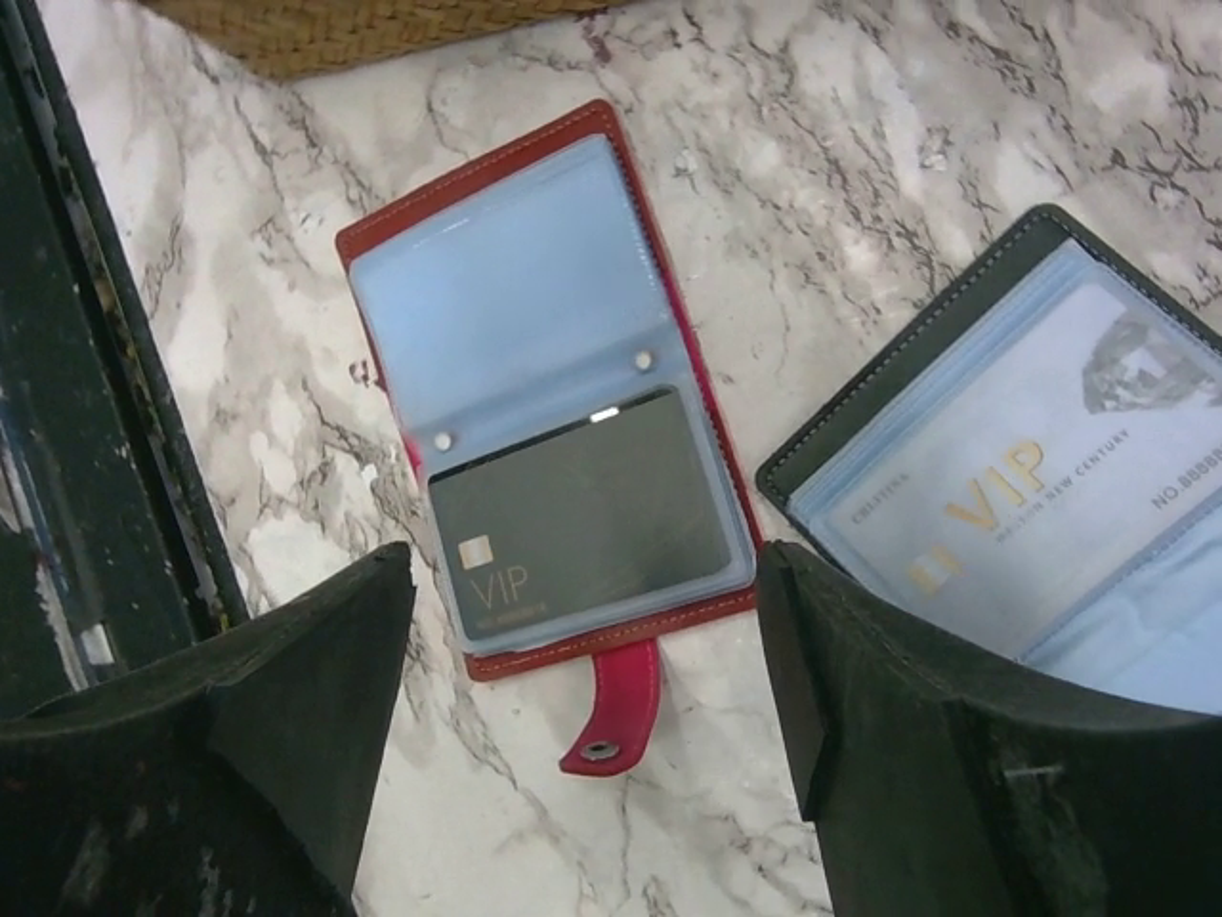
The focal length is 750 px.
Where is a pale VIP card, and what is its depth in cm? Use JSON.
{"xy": [1079, 447], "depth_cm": 17.8}
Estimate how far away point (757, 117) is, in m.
0.215
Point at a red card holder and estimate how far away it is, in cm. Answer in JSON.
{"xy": [596, 119], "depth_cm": 22.7}
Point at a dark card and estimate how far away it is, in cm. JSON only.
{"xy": [575, 520], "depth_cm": 22.1}
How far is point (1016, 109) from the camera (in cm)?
19.2
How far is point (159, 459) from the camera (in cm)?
29.9
